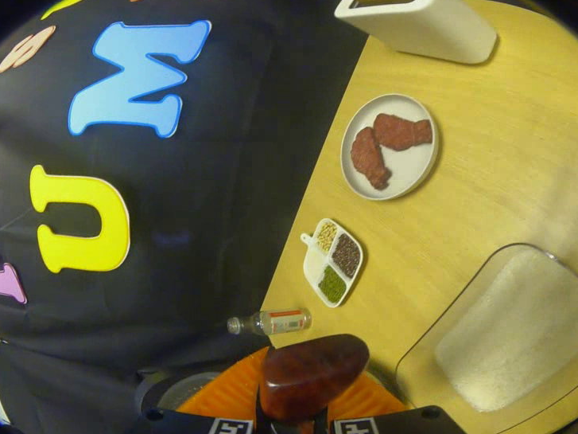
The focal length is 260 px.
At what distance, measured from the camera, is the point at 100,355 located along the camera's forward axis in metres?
0.691

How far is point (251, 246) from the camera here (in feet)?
2.404

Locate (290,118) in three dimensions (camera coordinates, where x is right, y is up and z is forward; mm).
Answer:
(4, 286, 610)

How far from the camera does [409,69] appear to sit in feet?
1.156

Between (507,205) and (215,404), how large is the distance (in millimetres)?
341

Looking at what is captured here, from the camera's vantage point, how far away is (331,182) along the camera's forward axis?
55.0 cm

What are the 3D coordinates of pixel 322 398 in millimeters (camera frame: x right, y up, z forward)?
(11, -70, 66)

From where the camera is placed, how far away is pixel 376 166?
1.343 ft

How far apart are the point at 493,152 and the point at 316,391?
0.343 metres

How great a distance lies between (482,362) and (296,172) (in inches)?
24.64

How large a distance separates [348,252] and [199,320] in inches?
24.64

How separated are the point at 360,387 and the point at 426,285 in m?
0.290

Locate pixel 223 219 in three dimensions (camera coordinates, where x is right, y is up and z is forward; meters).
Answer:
(-0.173, -0.005, 0.667)

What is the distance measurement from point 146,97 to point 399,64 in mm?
539

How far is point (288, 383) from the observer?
0.211 feet

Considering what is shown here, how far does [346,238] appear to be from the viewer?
472 mm

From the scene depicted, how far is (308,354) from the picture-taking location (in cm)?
7.4

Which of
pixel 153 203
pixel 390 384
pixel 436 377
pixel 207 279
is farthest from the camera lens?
pixel 207 279

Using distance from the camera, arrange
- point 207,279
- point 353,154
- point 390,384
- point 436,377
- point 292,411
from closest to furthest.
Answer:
point 292,411
point 436,377
point 390,384
point 353,154
point 207,279

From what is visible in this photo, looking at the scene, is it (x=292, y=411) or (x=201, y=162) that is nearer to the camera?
(x=292, y=411)

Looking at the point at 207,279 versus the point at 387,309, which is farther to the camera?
the point at 207,279

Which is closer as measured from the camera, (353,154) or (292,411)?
(292,411)

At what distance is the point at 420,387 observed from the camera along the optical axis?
0.272m
